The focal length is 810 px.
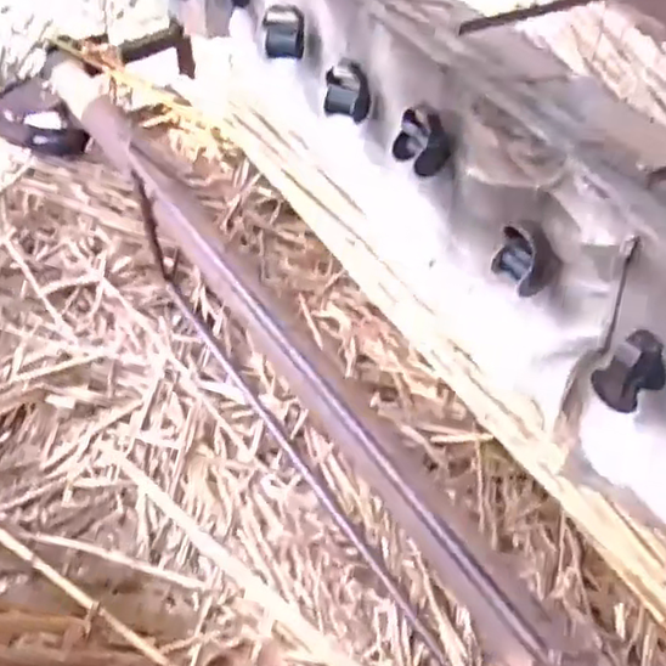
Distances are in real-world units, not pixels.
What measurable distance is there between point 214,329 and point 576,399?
0.803m

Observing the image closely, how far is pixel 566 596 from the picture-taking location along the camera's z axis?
1158 millimetres

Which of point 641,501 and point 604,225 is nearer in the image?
point 604,225

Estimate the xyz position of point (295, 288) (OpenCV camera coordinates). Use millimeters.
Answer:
(-73, -87, 1589)

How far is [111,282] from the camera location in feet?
5.090

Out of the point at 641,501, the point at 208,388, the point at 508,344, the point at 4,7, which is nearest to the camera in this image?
the point at 641,501

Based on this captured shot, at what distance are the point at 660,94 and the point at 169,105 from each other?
4.682 ft

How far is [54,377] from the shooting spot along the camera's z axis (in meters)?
1.414

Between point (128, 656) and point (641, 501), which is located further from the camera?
point (128, 656)

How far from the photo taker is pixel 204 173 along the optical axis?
1.619 meters

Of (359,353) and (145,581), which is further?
(359,353)

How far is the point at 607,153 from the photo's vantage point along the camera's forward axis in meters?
0.660

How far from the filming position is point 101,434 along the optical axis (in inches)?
53.61

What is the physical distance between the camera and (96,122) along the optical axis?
5.247 ft

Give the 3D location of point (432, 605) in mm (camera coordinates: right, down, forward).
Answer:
(137, 381, 1179)

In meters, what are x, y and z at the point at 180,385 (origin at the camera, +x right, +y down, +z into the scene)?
(-0.270, 0.093, 1.431)

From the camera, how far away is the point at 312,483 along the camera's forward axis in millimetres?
1317

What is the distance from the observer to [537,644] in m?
0.813

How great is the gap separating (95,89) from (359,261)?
2.445 ft

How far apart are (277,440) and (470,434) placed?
315 millimetres

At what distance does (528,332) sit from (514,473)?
10.00 inches

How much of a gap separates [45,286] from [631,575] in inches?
42.96

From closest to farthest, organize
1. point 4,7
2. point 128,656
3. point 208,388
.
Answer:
point 128,656, point 208,388, point 4,7
